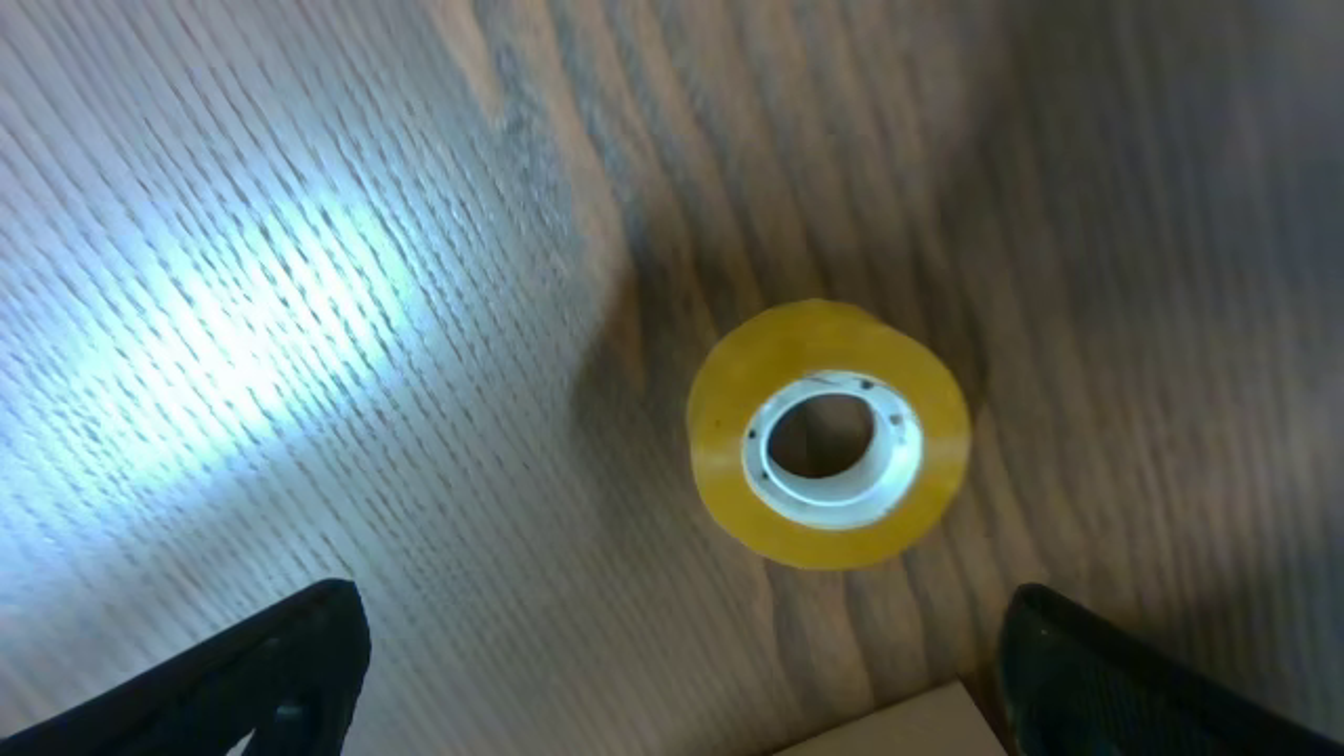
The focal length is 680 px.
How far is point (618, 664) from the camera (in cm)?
17.1
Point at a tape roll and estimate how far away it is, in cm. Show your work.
Pixel: (813, 347)
Opposite edges: (702, 369), (944, 509)
Span in the image = sqrt((944 - 702)^2 + (509 - 369)^2) = 280 px
Physical span ≈ 5.8 cm
Distance = focal length * physical span / span in the image = 680 * 5.8 / 280 = 14.1 cm
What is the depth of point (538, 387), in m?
0.147
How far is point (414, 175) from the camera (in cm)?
13.2
